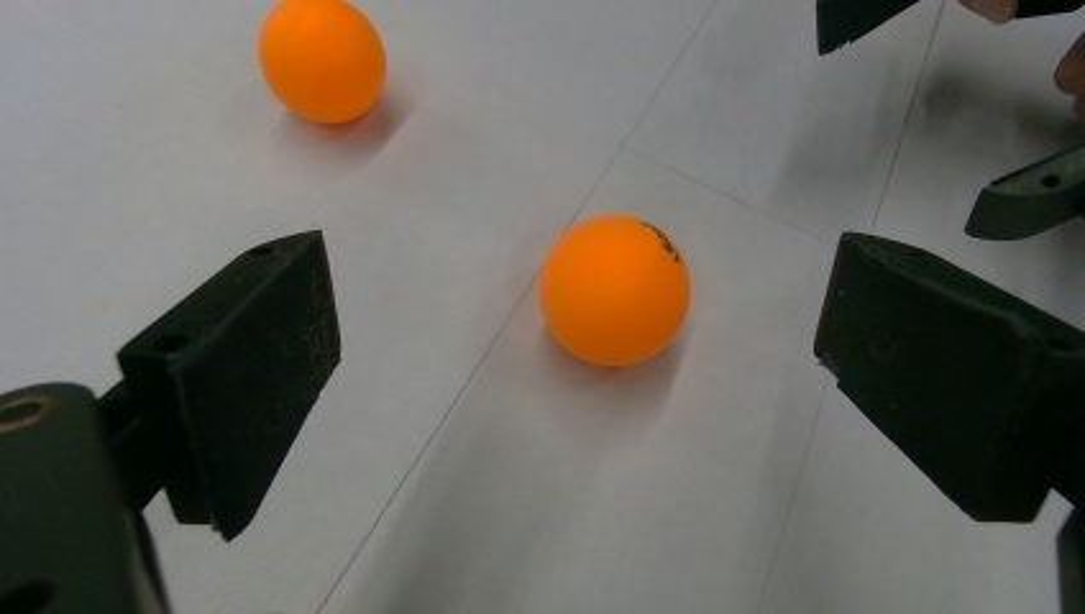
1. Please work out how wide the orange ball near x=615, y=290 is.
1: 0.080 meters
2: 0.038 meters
2
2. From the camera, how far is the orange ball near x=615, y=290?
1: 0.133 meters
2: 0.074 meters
1
